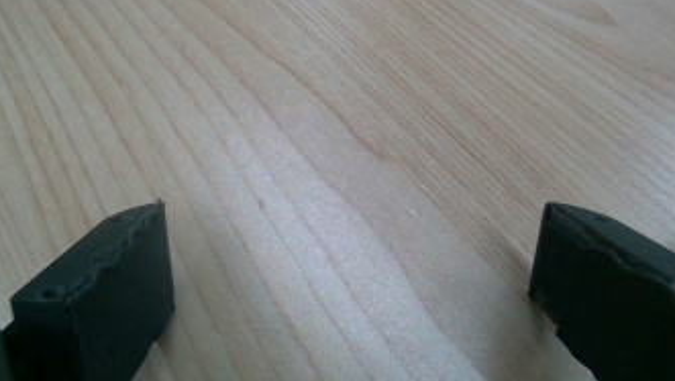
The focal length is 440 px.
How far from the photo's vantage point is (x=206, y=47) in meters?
0.137

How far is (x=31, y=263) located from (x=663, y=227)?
6.03 inches

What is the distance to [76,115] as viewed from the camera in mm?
122

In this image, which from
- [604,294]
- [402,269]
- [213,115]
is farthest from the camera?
[213,115]

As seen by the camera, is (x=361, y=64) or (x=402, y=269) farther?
(x=361, y=64)

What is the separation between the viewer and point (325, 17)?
14.5cm

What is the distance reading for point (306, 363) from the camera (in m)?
0.092

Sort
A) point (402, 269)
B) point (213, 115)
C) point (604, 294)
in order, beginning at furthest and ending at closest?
point (213, 115) > point (402, 269) > point (604, 294)

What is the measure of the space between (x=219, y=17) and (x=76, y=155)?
0.207 feet

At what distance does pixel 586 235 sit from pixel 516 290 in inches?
1.16

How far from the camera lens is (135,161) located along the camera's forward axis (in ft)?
0.379

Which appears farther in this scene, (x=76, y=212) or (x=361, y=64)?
(x=361, y=64)

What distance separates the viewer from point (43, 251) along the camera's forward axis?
10.2 cm

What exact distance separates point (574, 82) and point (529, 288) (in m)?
0.069

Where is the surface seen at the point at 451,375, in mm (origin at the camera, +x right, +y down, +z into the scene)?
(24, 39, 92)

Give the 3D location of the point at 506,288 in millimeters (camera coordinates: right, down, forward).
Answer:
(38, 22, 102)

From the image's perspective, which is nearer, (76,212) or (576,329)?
(576,329)

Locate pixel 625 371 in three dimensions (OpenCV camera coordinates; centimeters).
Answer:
(4.5, 2.9, 7.1)

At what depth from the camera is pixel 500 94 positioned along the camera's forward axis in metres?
0.132

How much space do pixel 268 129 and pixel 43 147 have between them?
61 millimetres

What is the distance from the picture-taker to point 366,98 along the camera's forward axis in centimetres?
12.9

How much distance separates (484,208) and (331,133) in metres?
0.044

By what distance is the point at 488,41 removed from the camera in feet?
0.466
